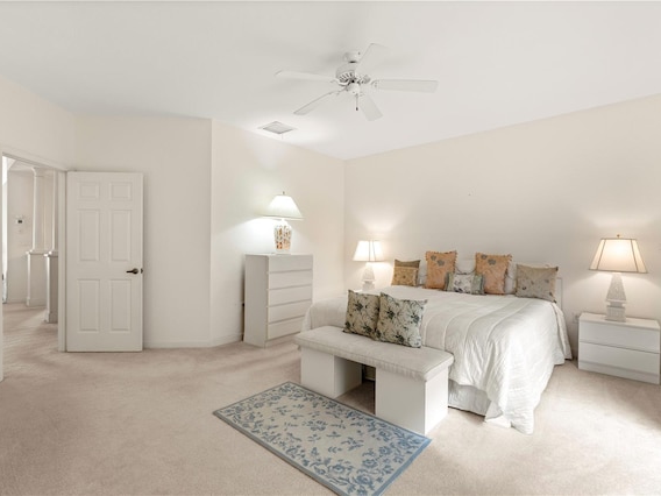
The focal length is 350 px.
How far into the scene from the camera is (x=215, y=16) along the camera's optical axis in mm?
2239

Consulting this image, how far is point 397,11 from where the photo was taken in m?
2.17

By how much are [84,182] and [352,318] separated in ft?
10.9

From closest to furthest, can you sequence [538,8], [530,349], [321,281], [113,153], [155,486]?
[155,486], [538,8], [530,349], [113,153], [321,281]

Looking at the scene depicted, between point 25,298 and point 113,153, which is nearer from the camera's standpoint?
point 113,153

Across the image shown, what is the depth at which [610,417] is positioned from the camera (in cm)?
252

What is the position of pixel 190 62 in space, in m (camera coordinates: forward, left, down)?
(2.80, 1.13, -1.49)

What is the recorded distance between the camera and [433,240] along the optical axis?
4979 mm

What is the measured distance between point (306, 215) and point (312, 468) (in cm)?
387

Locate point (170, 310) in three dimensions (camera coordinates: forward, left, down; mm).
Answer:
(4080, 1873, 728)

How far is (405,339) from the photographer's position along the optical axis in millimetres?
2592

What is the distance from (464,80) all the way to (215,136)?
9.01 feet

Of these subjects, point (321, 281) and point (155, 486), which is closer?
point (155, 486)

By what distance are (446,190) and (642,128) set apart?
2.07 metres

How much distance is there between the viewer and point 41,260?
6.42 meters

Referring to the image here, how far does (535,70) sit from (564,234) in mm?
1903

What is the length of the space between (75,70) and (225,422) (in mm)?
3091

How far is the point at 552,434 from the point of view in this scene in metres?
2.29

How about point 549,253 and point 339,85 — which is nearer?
point 339,85

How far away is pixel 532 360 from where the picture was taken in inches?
105

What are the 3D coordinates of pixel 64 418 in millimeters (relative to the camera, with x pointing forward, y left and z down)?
(2441, 1866, 1196)

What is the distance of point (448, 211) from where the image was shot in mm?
4852

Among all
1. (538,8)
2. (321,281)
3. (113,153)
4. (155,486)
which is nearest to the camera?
(155,486)
